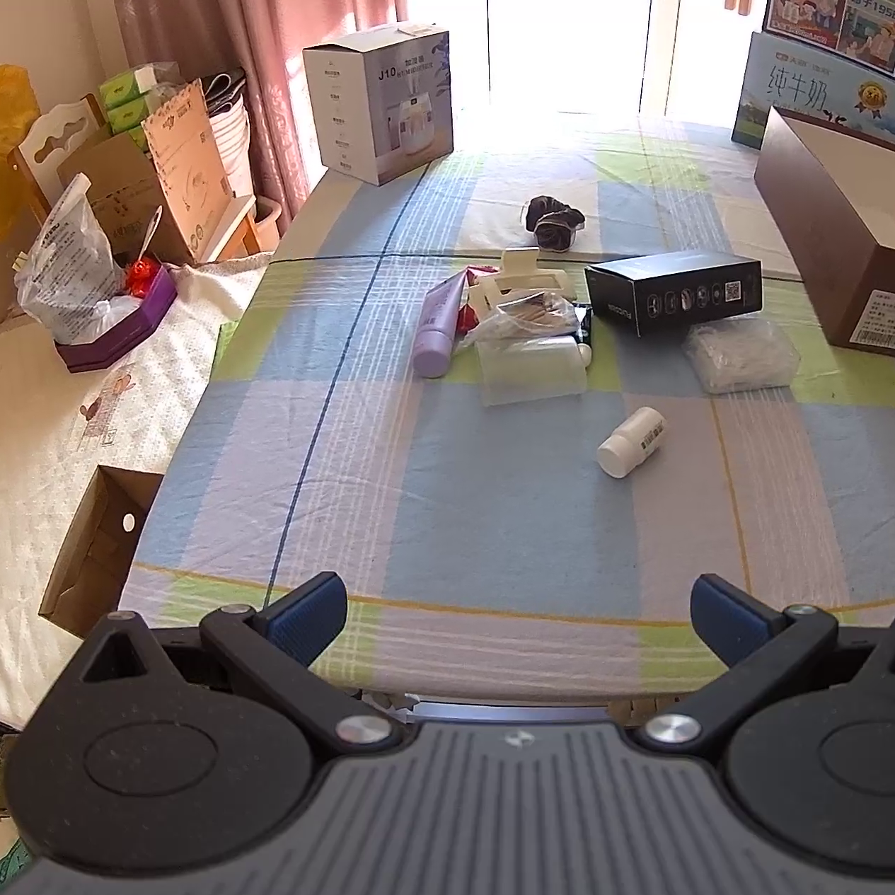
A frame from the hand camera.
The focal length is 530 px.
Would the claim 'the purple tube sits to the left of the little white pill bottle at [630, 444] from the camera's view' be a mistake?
no
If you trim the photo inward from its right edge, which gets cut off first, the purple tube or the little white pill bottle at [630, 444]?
the little white pill bottle
